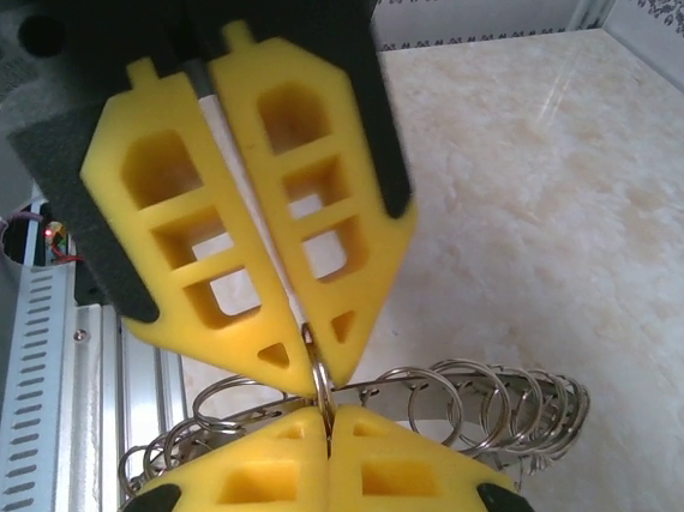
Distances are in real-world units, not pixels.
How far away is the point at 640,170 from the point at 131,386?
1.911 ft

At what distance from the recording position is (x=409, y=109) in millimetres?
599

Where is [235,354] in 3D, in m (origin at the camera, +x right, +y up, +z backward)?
(-0.018, -0.017, -0.081)

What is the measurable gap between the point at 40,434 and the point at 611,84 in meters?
0.780

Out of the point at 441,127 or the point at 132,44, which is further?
the point at 441,127

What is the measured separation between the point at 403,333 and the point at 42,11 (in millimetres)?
365

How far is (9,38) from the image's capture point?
0.211ft

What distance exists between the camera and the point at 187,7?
0.211 ft

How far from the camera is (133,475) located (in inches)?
12.44

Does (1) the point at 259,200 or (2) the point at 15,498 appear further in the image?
(2) the point at 15,498

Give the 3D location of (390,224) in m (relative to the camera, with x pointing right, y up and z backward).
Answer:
(0.008, 0.005, -0.082)

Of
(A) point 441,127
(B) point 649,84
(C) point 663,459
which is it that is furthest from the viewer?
(B) point 649,84

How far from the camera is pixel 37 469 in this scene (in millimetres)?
315

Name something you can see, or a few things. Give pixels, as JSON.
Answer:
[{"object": "keyring", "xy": [472, 402]}]

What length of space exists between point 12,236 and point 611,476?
0.544 meters

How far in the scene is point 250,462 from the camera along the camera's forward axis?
0.230 ft

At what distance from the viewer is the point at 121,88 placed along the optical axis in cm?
6.5

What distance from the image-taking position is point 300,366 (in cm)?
8.6
